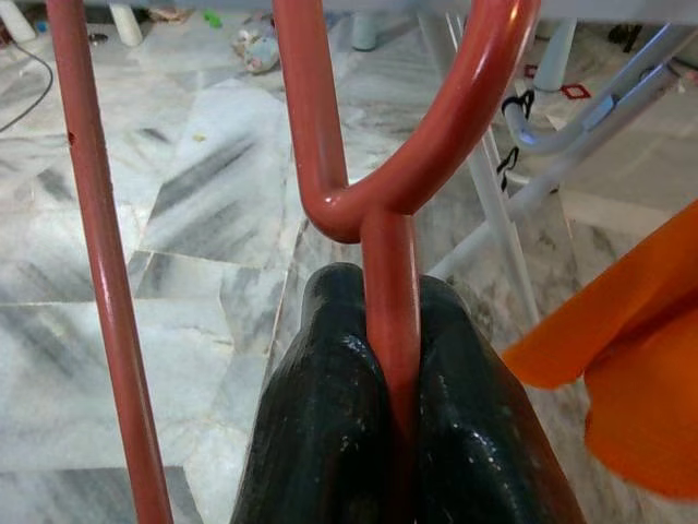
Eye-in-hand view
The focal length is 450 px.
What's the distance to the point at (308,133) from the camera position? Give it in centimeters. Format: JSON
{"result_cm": 7}
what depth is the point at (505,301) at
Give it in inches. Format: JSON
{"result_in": 35}
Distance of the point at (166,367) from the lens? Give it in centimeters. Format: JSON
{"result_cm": 81}
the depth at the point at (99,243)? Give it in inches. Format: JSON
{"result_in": 5}
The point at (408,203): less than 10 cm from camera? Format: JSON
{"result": true}
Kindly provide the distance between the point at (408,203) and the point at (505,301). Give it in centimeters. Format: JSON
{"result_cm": 88}
